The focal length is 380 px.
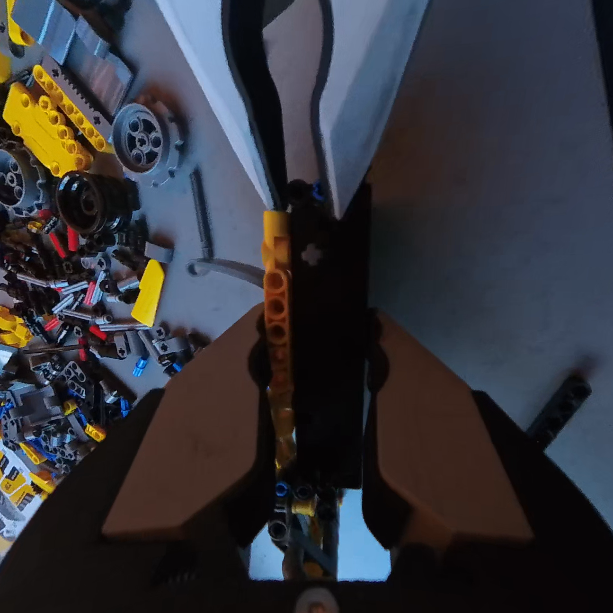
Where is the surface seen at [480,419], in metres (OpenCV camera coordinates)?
(0.039, 0.025, 0.081)

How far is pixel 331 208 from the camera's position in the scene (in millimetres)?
103

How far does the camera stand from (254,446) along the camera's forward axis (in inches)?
3.00

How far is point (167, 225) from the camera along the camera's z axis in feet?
0.699

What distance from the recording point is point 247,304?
0.204 meters

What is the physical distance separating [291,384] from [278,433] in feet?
0.061

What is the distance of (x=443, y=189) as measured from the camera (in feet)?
0.523

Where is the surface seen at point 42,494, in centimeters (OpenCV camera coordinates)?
(-20.7, 15.0, 29.4)

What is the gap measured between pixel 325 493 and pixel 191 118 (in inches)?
7.07

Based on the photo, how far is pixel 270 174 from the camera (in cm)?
10.4

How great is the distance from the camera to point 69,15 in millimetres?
201

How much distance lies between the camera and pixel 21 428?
0.278 meters

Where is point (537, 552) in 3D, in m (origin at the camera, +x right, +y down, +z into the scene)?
(0.037, 0.039, 0.055)

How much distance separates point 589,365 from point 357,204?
0.382ft

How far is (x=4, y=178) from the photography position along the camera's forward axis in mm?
238
